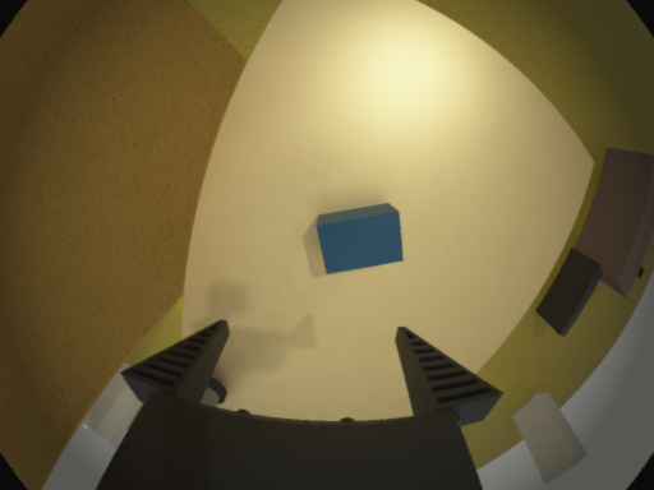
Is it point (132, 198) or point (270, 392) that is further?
point (132, 198)

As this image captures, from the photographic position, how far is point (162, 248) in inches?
28.50

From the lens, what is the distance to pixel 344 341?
0.340 meters

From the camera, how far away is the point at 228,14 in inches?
23.24

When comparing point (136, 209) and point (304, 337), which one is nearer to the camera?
point (304, 337)

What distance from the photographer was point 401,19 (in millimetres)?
186

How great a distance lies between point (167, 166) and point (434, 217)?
0.706 m

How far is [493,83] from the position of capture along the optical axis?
207mm

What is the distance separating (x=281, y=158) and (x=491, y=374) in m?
1.872

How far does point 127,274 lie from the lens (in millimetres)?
538

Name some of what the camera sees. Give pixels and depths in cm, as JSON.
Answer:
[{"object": "block", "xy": [360, 237], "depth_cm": 23.4}]

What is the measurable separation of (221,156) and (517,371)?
2.211 m

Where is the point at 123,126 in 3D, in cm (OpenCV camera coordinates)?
(-43.2, -25.1, 33.6)

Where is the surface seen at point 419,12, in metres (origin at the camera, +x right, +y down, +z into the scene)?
(0.113, -0.285, 0.179)

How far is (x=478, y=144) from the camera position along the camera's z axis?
23.8 cm

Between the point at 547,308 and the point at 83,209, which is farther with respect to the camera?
the point at 547,308

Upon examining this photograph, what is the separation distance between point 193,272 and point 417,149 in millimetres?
331

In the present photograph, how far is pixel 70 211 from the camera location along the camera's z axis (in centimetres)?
27.2
